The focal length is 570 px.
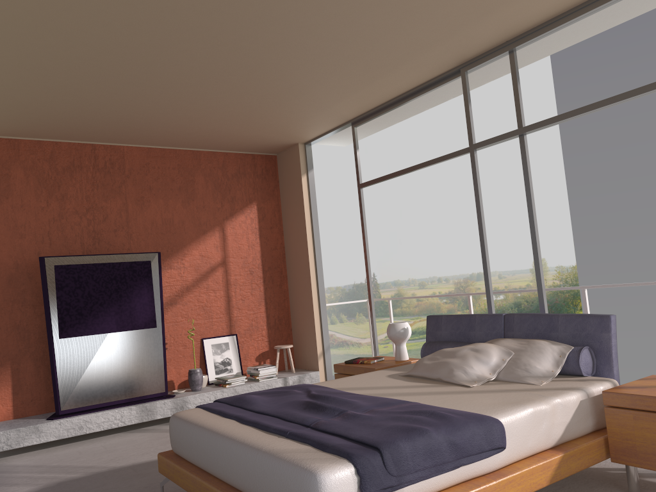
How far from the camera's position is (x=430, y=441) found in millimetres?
2504

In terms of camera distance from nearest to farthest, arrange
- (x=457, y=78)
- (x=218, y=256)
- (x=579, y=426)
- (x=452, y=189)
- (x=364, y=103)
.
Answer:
(x=579, y=426), (x=457, y=78), (x=364, y=103), (x=218, y=256), (x=452, y=189)

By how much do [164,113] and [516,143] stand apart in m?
20.6

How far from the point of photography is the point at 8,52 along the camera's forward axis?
4063 millimetres

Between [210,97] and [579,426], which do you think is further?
[210,97]

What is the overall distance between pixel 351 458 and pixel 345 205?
868 inches

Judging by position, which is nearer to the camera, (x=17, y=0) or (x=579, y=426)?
(x=579, y=426)

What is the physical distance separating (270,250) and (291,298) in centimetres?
69

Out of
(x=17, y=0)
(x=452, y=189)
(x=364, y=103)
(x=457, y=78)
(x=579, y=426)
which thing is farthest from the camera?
(x=452, y=189)

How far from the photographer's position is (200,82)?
16.3 ft

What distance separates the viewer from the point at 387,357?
5480 millimetres

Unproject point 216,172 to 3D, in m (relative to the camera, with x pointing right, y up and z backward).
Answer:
(-1.41, 0.93, -7.21)

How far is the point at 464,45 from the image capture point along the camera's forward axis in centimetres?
468

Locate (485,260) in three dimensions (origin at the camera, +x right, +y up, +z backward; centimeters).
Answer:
(138, -13, -495)

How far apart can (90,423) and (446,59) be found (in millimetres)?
4764

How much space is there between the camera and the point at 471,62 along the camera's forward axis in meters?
4.99

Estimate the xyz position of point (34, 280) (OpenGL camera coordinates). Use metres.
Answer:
(-3.06, -0.36, -5.91)

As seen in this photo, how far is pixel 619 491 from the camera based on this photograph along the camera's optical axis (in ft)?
10.4

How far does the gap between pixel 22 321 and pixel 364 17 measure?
14.8ft

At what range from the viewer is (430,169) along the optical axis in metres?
24.0

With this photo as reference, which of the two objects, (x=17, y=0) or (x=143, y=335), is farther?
(x=143, y=335)

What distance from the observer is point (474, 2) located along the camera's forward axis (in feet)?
13.0

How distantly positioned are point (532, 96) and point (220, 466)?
23.9 metres
